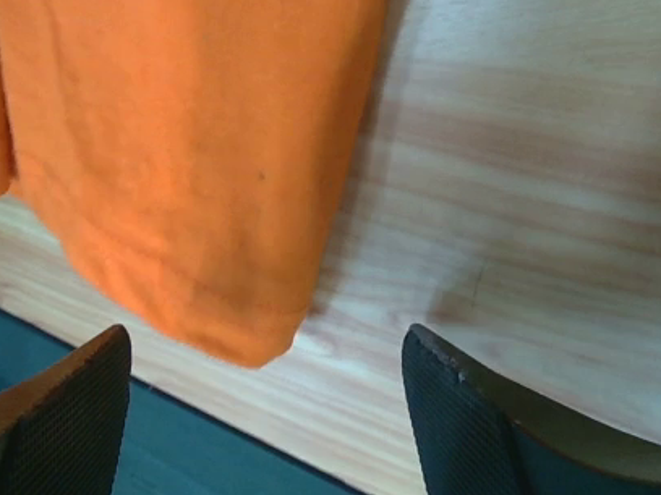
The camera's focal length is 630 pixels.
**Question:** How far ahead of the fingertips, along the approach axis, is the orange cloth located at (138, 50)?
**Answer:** 5.1 cm

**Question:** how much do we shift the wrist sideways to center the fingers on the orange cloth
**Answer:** 3.1 cm left

